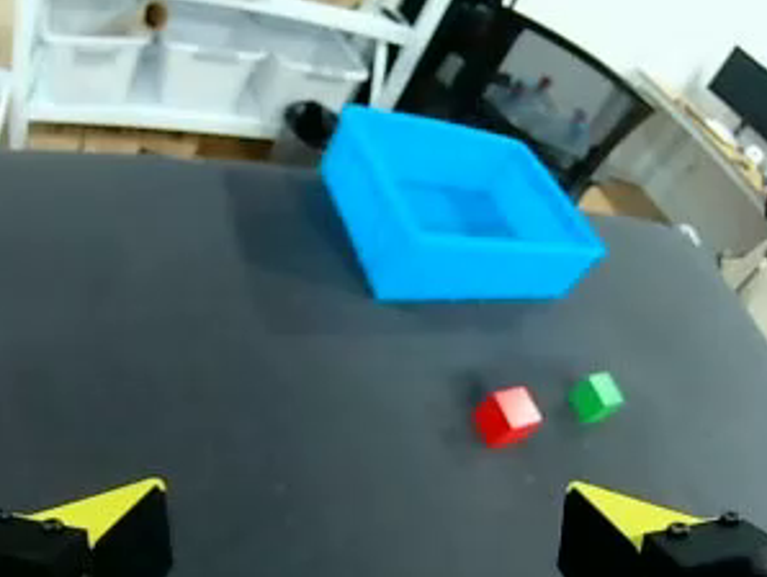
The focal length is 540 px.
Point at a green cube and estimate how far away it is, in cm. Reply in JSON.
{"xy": [595, 395], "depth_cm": 40.4}
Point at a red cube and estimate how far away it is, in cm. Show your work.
Pixel: (505, 418)
Edges: (478, 431), (533, 403)
Apparent size = √((533 - 478)² + (431 - 403)²) = 62 px
Actual size ≈ 4.3 cm
Depth = focal length · actual size / apparent size = 540 · 4.3 / 62 = 37.5 cm
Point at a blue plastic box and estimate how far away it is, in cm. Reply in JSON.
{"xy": [454, 212], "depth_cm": 54.2}
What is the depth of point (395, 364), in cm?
37.0
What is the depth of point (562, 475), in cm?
36.6
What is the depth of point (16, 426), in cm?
22.7
